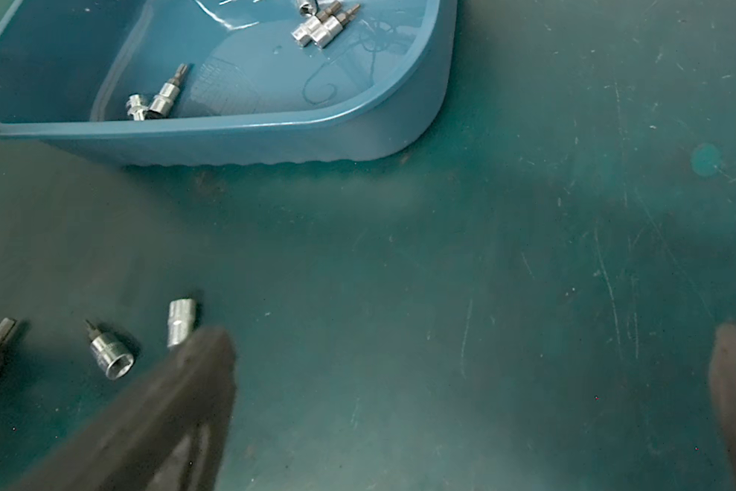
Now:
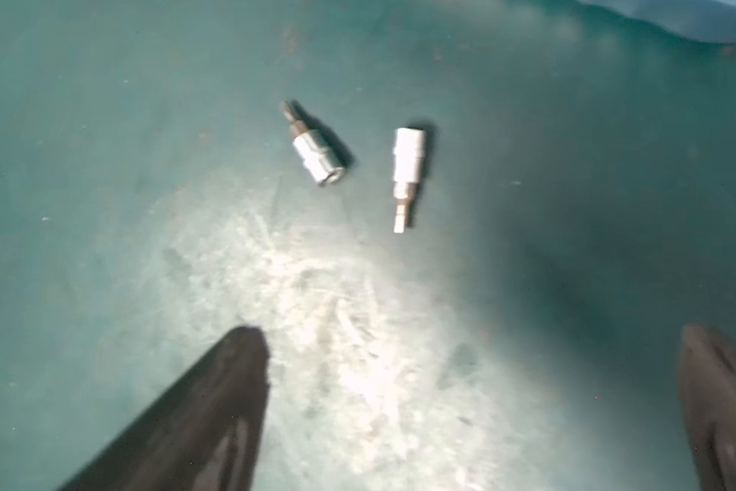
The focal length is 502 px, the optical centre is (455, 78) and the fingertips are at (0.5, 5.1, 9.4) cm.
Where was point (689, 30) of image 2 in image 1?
[372, 152]
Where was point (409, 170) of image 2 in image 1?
[181, 333]
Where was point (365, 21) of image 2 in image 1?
[158, 237]
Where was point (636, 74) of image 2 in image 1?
[345, 197]
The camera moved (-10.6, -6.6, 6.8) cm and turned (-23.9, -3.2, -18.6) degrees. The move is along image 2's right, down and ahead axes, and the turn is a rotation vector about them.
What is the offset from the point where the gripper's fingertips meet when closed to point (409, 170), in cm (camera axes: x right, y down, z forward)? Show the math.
In image 1: (181, 333)
Lens distortion: small
With the camera's turn undone = (181, 333) rotated by (23.9, 3.2, 18.6) degrees = (207, 21)
Disparity in x = 207 - 409 = -202 px
Pixels from centre = 207 - 455 = -248 px
Depth = (focal length * move right - pixels from centre * move ahead) / disparity = (502 * (-10.6) - (-248) * 6.8) / (-202) = (-5321.2 - (-1686.4)) / (-202) = -3634.8 / (-202) = 18.0 cm
Right of the camera ≈ -1.7 cm
Down from the camera ≈ 3.1 cm
Offset = (right, down, depth) - fingertips = (-1.7, 3.1, 18.0) - (0.5, 5.1, 9.4) = (-2.2, -2.0, 8.6) cm
Between the fingers? no
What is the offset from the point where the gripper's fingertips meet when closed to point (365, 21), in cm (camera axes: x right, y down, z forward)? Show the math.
In image 1: (158, 237)
Lens distortion: small
With the camera's turn undone = (158, 237) rotated by (23.9, 3.2, 18.6) degrees = (195, -70)
Disparity in x = 195 - 365 = -170 px
Pixels from centre = 195 - 455 = -260 px
Depth = (focal length * move right - pixels from centre * move ahead) / disparity = (502 * (-10.6) - (-260) * 6.8) / (-170) = (-5321.2 - (-1768)) / (-170) = -3553.2 / (-170) = 20.9 cm
Right of the camera ≈ -3.8 cm
Down from the camera ≈ -2.2 cm
Offset = (right, down, depth) - fingertips = (-3.8, -2.2, 20.9) - (0.5, 5.1, 9.4) = (-4.3, -7.3, 11.5) cm
Between the fingers? no
